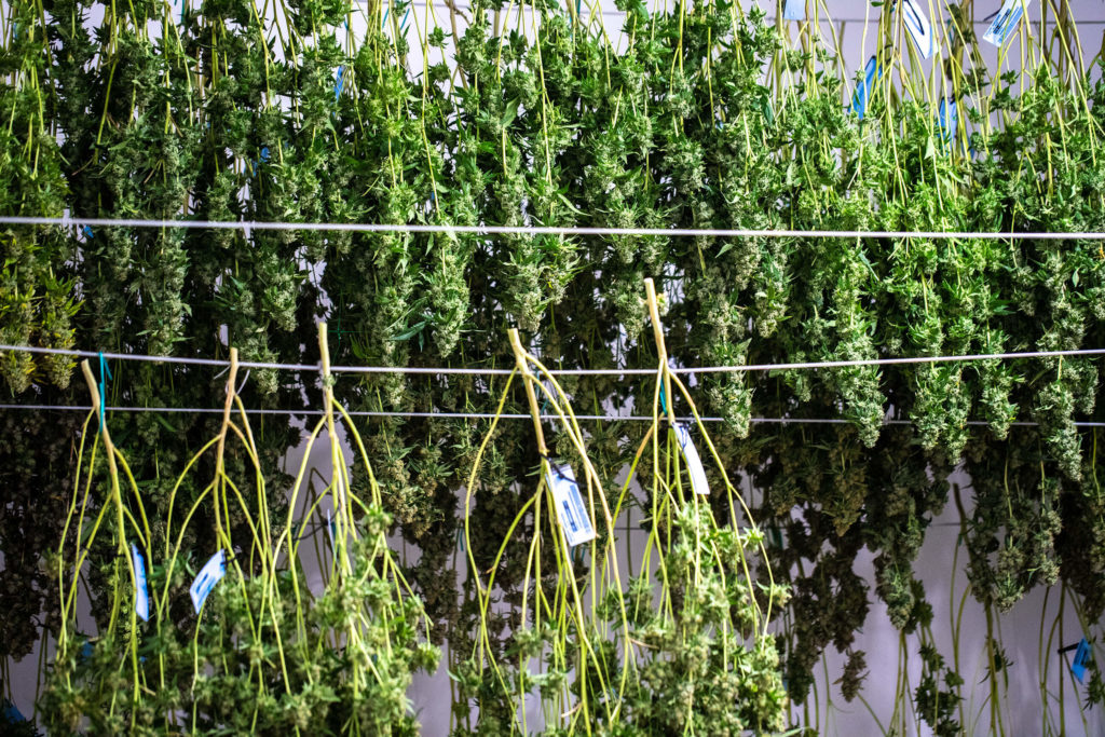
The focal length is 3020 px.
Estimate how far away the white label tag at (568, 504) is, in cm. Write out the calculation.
Opposite edges: (550, 462), (580, 543)
Real size ≈ 8.3 cm
Apparent size = sqrt((580 - 550)^2 + (543 - 462)^2) = 86 px
Depth = focal length * real size / apparent size = 3020 * 8.3 / 86 = 291.5 cm
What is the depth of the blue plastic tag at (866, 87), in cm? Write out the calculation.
Opposite edges: (875, 55), (854, 115)
Real size ≈ 6.7 cm
Apparent size = sqrt((875 - 854)^2 + (115 - 55)^2) = 64 px
Depth = focal length * real size / apparent size = 3020 * 6.7 / 64 = 316.2 cm
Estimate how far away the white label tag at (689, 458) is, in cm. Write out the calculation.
Opposite edges: (680, 422), (703, 494)
Real size ≈ 7.2 cm
Apparent size = sqrt((703 - 680)^2 + (494 - 422)^2) = 76 px
Depth = focal length * real size / apparent size = 3020 * 7.2 / 76 = 286.1 cm
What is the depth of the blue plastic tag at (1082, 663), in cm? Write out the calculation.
Opposite edges: (1086, 639), (1075, 677)
Real size ≈ 4.4 cm
Apparent size = sqrt((1086 - 1075)^2 + (677 - 639)^2) = 40 px
Depth = focal length * real size / apparent size = 3020 * 4.4 / 40 = 332.2 cm
